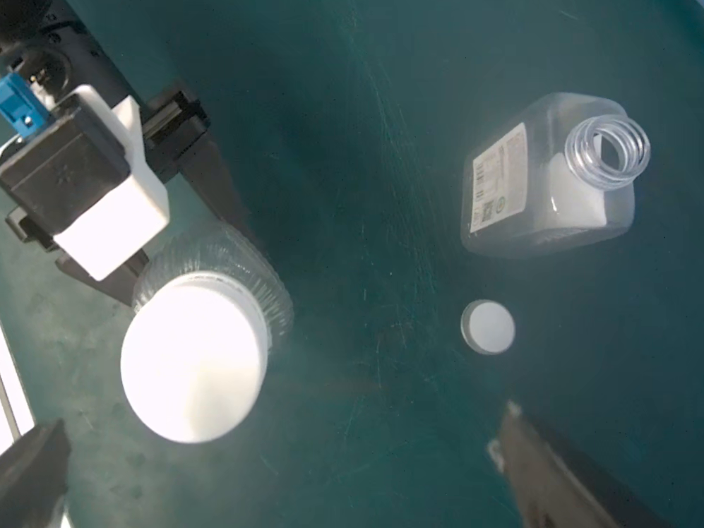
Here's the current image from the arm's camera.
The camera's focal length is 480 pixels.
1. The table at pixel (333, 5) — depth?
44.4 centimeters.
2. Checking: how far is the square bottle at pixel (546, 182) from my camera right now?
31.2 centimeters.
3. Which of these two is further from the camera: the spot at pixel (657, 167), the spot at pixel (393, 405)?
The spot at pixel (657, 167).
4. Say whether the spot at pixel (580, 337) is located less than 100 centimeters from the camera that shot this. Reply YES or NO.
YES.
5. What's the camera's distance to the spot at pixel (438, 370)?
42.0 centimeters.
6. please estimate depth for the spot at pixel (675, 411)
45.1 centimeters.
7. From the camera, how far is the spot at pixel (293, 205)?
41.5 centimeters.
